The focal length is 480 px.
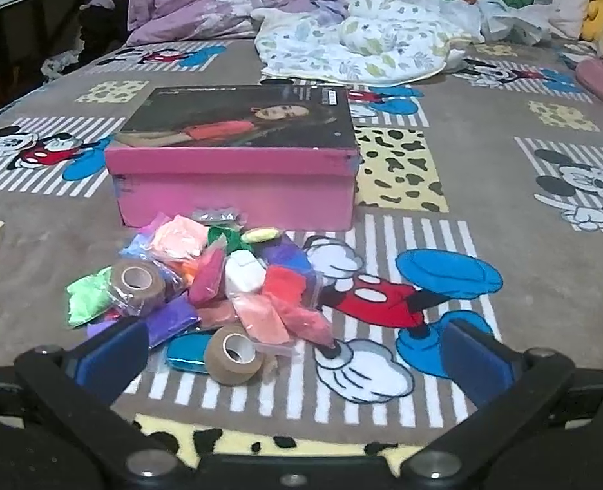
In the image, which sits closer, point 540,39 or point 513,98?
point 513,98

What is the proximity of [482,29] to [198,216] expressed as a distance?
1.384 m

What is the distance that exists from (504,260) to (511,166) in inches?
10.14

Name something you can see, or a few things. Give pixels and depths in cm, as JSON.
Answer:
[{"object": "closed pink box", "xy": [238, 167], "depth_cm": 53.0}]

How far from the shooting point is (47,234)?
0.558 metres

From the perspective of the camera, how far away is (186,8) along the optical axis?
1.354 metres

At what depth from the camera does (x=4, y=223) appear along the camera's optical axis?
1.883 ft

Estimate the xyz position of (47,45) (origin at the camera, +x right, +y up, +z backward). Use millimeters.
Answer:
(-1261, 971, -1984)

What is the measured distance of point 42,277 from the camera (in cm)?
49.4

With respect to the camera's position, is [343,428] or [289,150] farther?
[289,150]

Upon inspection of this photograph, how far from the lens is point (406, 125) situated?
0.847 m

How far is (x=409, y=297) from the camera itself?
489 millimetres

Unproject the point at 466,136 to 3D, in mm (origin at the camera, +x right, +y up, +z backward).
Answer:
(298, 192, -811)

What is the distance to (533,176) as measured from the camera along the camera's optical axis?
2.297ft

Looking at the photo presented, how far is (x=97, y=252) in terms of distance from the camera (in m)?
0.534

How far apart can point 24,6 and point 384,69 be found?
6.270 feet

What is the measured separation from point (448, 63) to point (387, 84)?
19.8cm

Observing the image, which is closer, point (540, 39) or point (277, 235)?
point (277, 235)
